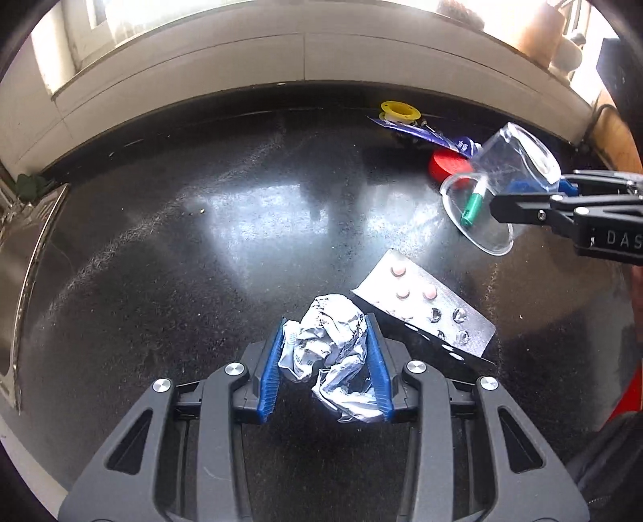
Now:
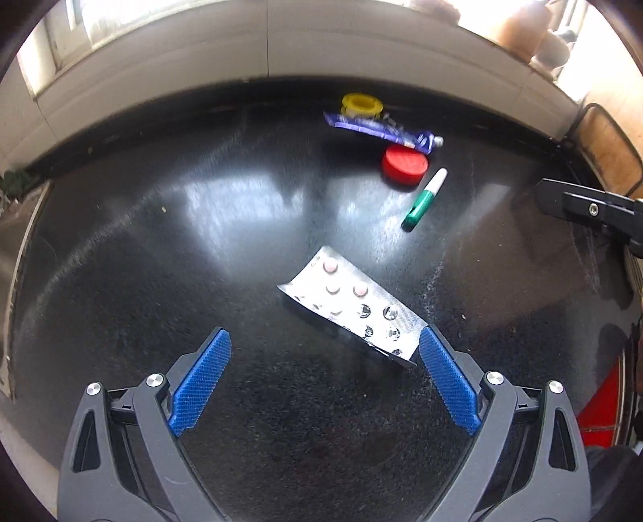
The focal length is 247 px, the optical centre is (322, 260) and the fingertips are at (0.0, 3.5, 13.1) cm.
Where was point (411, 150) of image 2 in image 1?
[456, 155]
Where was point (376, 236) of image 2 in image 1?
[431, 240]
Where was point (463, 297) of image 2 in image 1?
[519, 298]
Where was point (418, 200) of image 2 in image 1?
[469, 203]
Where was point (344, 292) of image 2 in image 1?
[414, 296]
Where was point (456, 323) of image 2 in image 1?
[516, 324]
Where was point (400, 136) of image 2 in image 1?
[445, 141]
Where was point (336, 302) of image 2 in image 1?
[406, 307]
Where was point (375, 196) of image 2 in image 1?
[424, 200]
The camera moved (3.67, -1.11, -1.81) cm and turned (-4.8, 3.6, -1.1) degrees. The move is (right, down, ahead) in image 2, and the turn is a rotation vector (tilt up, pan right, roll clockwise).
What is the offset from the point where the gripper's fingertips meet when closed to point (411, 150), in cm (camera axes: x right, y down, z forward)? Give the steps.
In image 1: (456, 155)
Lens distortion: too large to triangulate
Depth by eye: about 25.1 cm
Right of the camera: about 10.2 cm
Down from the camera: about -12.7 cm
From the fingertips = (right, down, depth) - fingertips = (10.2, -12.7, 25.1) - (0.0, 3.5, 13.1) = (10.2, -16.2, 12.0) cm
Between the fingers? no
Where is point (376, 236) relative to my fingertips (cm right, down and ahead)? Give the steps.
In image 1: (431, 240)
Lens distortion: too large to triangulate
Depth by eye: about 21.9 cm
Right of the camera = (x - centre x) * depth / focal length = (376 - 322) * 21.9 / 247 = 4.8 cm
Down from the camera = (y - centre y) * depth / focal length = (236 - 260) * 21.9 / 247 = -2.1 cm
From the fingertips = (right, down, depth) - fingertips = (4.8, -2.1, 21.9) - (0.0, 3.5, 13.1) = (4.8, -5.6, 8.8) cm
Between the fingers? no
